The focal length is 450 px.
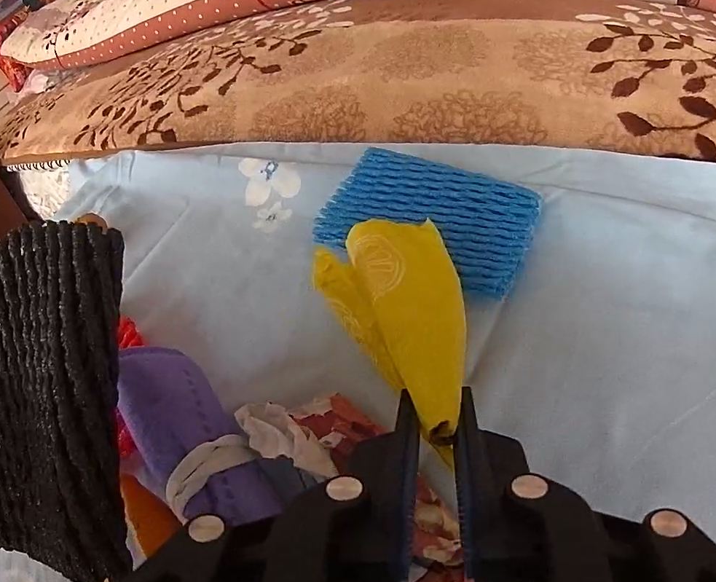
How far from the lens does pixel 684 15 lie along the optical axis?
0.274 m

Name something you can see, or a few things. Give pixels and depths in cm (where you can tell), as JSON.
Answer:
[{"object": "blue foam net", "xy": [434, 216]}, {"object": "crumpled patterned wrapper", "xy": [309, 437], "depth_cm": 12.5}, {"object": "yellow wrapper", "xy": [404, 315], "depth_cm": 12.4}]

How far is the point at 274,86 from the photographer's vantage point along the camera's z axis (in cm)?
35.0

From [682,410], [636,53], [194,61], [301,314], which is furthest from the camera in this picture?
[194,61]

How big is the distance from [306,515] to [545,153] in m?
0.192

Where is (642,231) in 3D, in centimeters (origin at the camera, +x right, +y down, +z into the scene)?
(11.7, -2.6, 15.9)

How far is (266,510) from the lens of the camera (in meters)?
0.125

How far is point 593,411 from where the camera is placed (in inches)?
5.14

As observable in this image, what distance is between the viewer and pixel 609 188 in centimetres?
17.6

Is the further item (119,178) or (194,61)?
(194,61)

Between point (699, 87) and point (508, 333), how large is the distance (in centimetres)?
22.8

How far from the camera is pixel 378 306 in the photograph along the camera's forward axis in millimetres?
127

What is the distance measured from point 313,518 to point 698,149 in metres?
0.266

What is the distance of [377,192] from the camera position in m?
0.199

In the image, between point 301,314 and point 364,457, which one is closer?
point 364,457

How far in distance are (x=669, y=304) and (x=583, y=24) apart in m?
0.271

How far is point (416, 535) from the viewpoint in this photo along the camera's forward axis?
0.362ft

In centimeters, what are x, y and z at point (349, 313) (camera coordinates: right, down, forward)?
(-0.2, 0.7, 13.7)
